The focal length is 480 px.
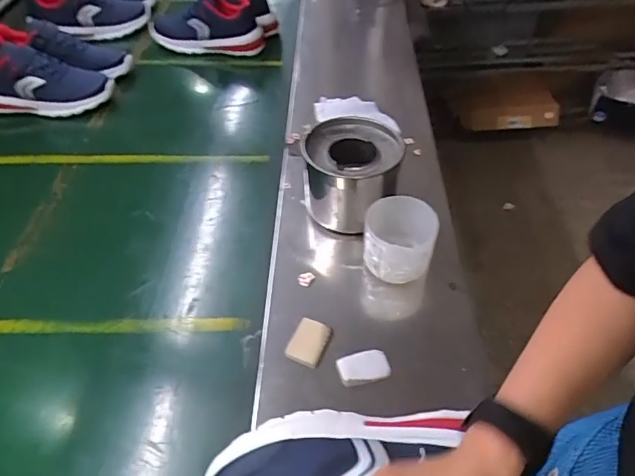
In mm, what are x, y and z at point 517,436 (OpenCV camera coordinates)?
(133, 131, 308)

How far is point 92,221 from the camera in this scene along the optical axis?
781 mm

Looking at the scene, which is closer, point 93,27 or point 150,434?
point 150,434

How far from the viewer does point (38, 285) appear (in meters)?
0.692

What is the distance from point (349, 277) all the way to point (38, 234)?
0.477m

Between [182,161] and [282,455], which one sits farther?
[182,161]

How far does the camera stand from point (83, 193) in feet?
2.693

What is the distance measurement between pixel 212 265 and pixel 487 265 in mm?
1073

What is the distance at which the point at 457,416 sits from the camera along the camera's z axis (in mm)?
448

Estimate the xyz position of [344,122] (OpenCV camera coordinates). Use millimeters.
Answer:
(42, -174, 721)

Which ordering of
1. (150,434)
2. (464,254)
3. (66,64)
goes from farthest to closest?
(464,254)
(66,64)
(150,434)

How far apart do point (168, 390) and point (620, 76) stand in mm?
1914

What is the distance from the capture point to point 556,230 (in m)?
1.627

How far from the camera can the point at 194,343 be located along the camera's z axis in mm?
620

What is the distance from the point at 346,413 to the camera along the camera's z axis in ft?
1.453

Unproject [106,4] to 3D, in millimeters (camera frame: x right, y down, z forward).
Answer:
(-477, -531, 1128)

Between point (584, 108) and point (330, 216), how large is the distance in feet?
5.319

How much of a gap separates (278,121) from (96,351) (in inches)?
24.43

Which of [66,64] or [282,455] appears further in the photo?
[66,64]

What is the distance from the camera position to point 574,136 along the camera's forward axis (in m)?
1.822

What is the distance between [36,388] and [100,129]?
59.2 cm

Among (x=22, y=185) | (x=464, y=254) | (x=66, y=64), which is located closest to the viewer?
(x=22, y=185)

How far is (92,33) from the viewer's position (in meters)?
1.110
